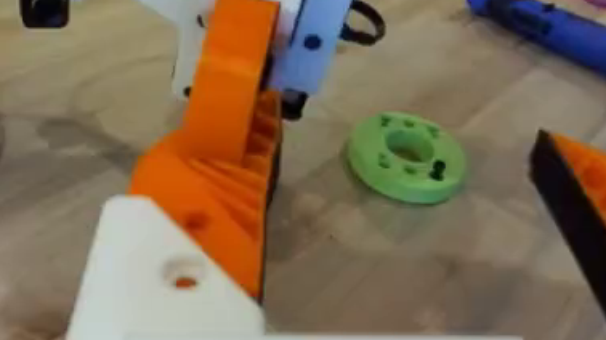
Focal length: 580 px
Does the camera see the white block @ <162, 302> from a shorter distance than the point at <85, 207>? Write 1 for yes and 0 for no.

1

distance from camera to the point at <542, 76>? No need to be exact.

618 mm

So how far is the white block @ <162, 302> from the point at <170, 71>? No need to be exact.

426 mm

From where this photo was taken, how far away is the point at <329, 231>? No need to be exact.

395 mm

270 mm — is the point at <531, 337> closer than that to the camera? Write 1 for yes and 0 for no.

0

